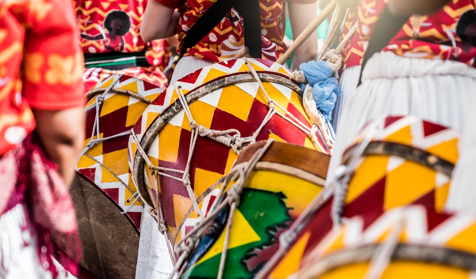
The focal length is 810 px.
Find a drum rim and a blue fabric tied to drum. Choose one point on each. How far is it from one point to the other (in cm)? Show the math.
Drum rim: at (189, 100), depth: about 208.4 cm
Blue fabric tied to drum: at (322, 87), depth: about 216.1 cm
Difference in the image plane: about 35.2 cm
Depth difference = 216.1 - 208.4 = 7.7 cm
Straight-line distance = sqrt(difference in the image plane^2 + depth difference^2) = sqrt(35.2^2 + 7.7^2) = 36.0 cm
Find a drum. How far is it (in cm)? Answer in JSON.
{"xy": [213, 134], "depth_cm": 202.9}
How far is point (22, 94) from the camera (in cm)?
149.8
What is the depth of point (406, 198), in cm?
134.9
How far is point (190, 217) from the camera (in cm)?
202.5
